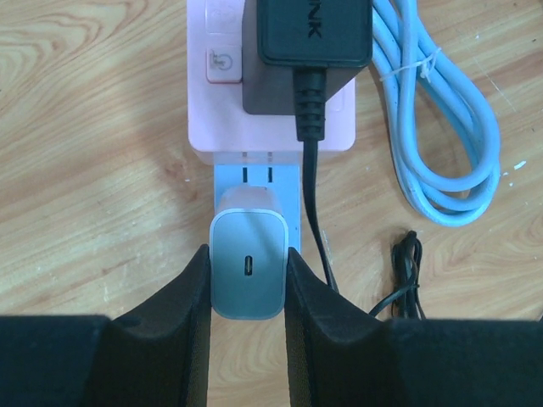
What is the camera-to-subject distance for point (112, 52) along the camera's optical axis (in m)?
0.200

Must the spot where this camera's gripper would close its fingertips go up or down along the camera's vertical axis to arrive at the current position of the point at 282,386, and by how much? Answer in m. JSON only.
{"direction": "down", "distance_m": 0.090}

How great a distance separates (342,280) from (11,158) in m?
0.201

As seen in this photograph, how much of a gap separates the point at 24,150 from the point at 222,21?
14.4 cm

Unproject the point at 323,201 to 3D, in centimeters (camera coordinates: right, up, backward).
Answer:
(3.0, 0.1, -21.9)

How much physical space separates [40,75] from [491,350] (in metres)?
0.235

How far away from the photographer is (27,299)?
0.197 metres

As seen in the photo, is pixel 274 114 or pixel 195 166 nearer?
pixel 274 114

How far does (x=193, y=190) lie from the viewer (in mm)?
208

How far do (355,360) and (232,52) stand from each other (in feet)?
0.349

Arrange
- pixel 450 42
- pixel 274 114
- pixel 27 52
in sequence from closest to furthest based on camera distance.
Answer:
pixel 274 114 → pixel 27 52 → pixel 450 42

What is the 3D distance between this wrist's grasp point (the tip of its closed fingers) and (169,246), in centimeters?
7.8

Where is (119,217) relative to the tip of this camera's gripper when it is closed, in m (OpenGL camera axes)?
(-0.079, 0.012, -0.054)

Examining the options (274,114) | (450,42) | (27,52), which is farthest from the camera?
(450,42)

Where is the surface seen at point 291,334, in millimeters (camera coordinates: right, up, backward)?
(5, -36, -102)

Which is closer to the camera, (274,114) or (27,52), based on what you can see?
(274,114)

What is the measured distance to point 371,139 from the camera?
0.221 metres

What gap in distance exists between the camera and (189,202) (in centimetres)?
20.8

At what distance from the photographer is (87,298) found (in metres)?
0.202

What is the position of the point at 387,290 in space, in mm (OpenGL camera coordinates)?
(70, -53, -225)

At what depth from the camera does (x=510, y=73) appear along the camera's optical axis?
0.232 m

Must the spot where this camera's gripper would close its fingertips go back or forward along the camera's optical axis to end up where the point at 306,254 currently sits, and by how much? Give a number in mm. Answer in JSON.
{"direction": "forward", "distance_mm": 69}

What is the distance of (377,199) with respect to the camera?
223 mm

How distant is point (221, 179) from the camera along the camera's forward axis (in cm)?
18.4

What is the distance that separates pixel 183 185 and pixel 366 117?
0.114 meters

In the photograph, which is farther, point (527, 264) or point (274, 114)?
point (527, 264)

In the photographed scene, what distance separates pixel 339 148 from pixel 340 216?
0.095m
